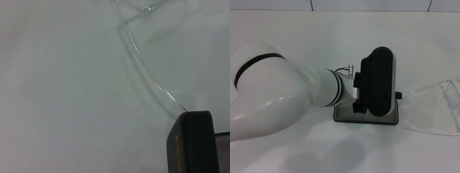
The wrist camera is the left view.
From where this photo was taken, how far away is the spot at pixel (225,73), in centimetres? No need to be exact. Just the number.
33
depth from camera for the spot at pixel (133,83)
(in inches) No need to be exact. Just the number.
14
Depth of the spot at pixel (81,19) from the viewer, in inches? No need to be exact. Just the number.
15
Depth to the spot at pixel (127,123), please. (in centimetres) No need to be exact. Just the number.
35
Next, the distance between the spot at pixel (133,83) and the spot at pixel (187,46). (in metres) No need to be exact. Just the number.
0.07
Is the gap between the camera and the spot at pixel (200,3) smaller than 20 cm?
no
